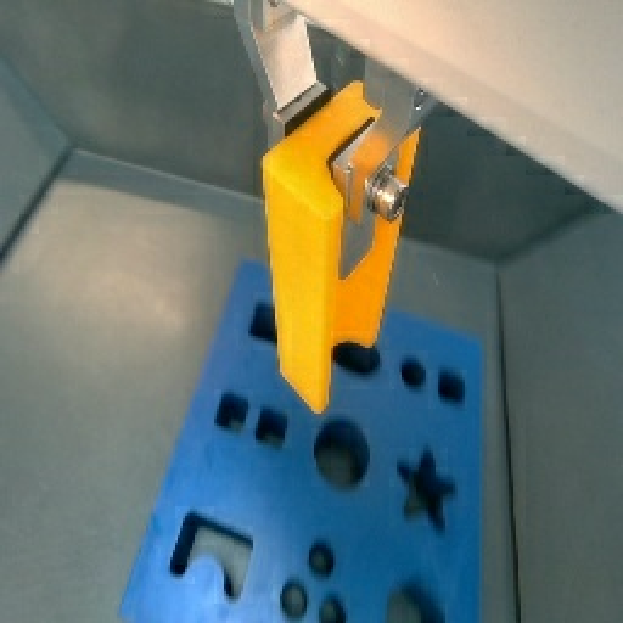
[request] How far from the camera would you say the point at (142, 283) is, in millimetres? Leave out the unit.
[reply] 402
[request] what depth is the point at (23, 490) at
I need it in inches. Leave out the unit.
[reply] 12.3
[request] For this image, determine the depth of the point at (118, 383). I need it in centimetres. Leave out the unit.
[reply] 35.5
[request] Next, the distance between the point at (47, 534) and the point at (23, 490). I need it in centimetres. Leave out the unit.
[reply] 3.8
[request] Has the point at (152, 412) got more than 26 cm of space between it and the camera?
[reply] Yep
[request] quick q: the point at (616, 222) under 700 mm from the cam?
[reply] Yep
